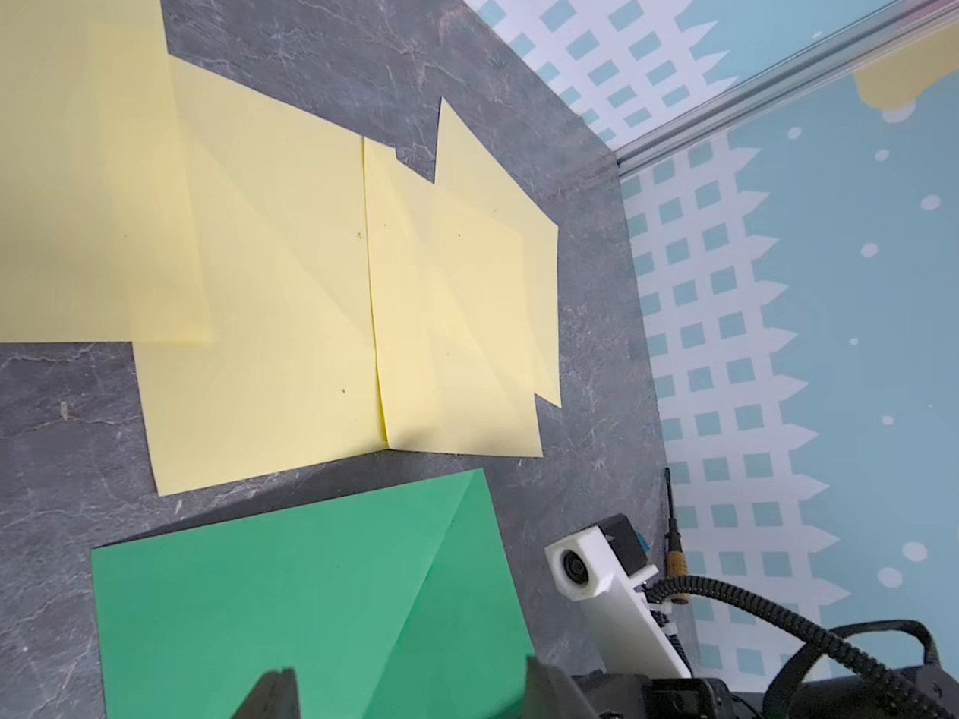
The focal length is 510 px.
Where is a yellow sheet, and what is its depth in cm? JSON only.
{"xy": [445, 253], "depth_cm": 37.6}
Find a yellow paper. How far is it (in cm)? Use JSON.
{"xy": [263, 402], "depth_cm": 24.4}
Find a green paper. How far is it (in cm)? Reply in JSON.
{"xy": [359, 588], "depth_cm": 24.4}
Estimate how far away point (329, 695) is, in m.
0.220
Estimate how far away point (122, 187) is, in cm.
21.1
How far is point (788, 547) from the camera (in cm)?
64.9
